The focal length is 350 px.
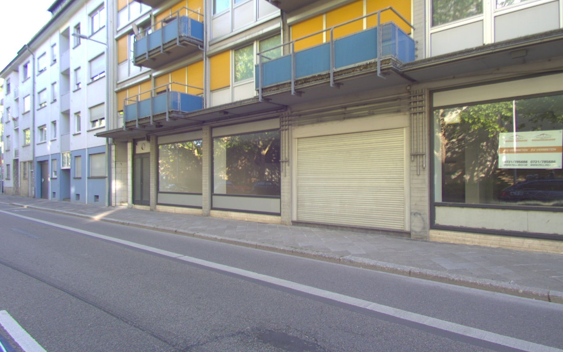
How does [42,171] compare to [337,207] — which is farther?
[42,171]

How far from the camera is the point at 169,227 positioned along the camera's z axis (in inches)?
429

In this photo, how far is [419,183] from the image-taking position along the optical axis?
7.97m

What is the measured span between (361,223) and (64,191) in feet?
77.2

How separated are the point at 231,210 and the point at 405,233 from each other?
6.26m

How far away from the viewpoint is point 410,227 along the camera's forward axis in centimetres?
819

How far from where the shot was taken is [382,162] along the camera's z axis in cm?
867

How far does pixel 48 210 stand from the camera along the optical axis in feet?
60.2

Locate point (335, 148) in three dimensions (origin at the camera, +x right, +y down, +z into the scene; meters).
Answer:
(1.49, -0.74, 9.52)

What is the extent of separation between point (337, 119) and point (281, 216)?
332cm

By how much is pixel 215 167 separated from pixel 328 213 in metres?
5.39

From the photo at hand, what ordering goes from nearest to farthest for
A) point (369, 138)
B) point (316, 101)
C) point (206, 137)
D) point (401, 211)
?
point (401, 211), point (369, 138), point (316, 101), point (206, 137)

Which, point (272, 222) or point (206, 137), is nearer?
point (272, 222)

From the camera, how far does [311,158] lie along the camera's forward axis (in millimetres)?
10069

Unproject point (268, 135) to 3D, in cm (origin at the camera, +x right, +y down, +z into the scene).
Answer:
(-47, -141, 1236)

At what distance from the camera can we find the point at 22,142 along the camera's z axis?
102 feet

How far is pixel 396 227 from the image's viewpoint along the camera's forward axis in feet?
27.6

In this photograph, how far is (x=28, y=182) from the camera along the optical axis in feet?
98.3

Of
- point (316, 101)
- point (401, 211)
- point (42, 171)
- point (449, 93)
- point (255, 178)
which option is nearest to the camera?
point (449, 93)

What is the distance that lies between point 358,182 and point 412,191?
143cm

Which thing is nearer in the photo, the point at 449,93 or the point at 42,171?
the point at 449,93

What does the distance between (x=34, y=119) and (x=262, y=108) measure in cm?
2687

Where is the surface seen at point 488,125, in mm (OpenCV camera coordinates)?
(7354, -1735, 12388)
